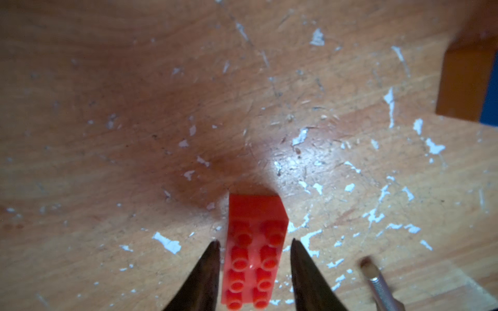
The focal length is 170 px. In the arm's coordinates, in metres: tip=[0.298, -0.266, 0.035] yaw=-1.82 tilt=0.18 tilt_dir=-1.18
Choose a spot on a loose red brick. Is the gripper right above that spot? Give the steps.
Loose red brick: pixel (256, 250)
Spot straight below the gripper: (252, 248)
Offset right in the image ≈ 0.002 m
Offset up in the image ≈ 0.004 m
Image right, in the arm's axes = (cos(yaw), sin(yaw)) = (cos(-1.82), sin(-1.82)) = (-0.247, -0.969)
Image up, in the arm's axes = (-sin(yaw), cos(yaw)) = (0.969, -0.247)
Move = offset right × image right + offset up × image up = 0.002 × (-0.247, -0.969) + 0.004 × (0.969, -0.247) = (0.003, -0.003) m
Goal = tip + move = (0.298, -0.266) + (0.003, -0.003) = (0.301, -0.269) m
Length of the move = √(0.003² + (-0.003)²) = 0.004 m
Lined up (within 0.02 m)? 0.004 < 0.02, so yes
